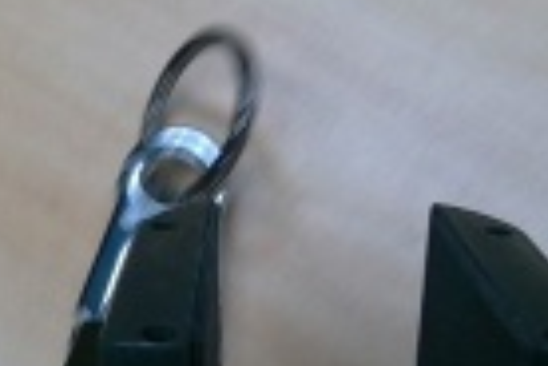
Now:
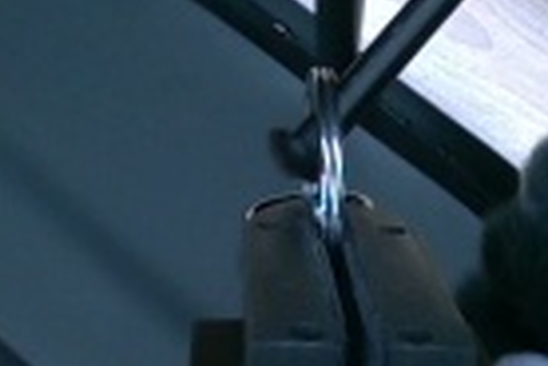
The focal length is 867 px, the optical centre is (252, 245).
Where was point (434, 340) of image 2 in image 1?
on the gripper
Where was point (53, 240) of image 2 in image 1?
out of view
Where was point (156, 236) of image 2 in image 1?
out of view
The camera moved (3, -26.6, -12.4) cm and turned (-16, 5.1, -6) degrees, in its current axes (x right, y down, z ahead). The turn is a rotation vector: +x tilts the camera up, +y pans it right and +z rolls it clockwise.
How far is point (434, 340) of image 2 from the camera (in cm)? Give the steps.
Same point in image 1: it moves with the camera, so can't triangulate
Depth ≈ 7.7 cm
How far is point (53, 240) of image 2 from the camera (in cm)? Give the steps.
Same point in image 1: out of view, so can't triangulate
Depth ≈ 29.2 cm
